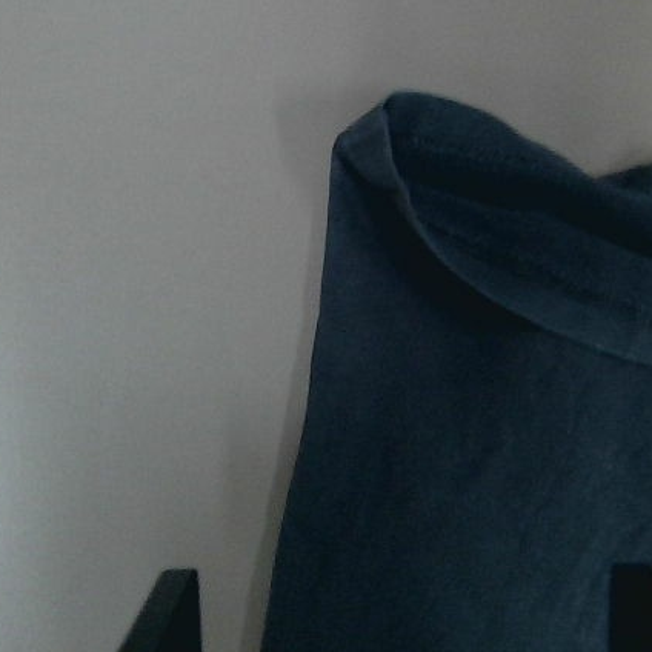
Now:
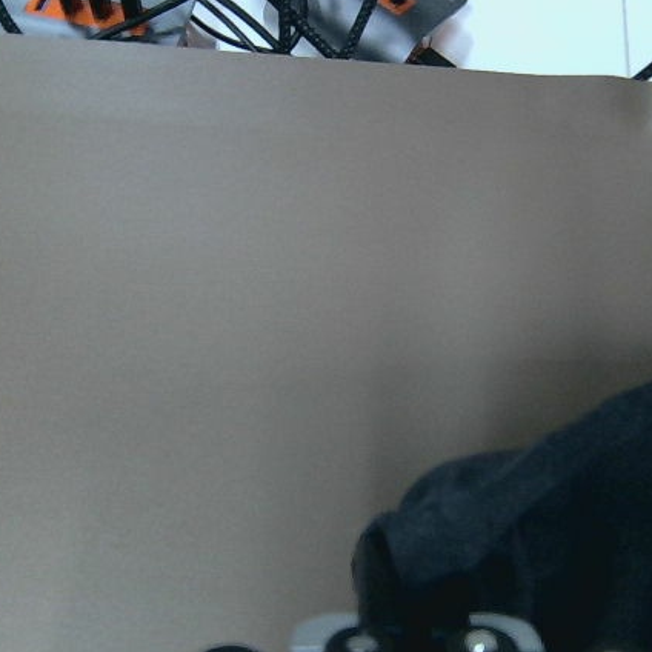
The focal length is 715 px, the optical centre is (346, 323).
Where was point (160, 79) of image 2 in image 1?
out of view
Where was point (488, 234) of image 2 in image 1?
out of view
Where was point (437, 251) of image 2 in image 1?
out of view
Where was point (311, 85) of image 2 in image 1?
out of view
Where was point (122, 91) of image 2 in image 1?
out of view
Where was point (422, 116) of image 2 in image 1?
out of view
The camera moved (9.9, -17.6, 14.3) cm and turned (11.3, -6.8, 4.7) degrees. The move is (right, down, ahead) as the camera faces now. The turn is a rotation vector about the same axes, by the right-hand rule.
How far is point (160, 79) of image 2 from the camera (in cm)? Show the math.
In image 1: out of view, so can't triangulate
Estimated depth ≈ 28.1 cm
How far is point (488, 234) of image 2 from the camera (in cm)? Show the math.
In image 1: out of view, so can't triangulate
Estimated depth ≈ 26.7 cm
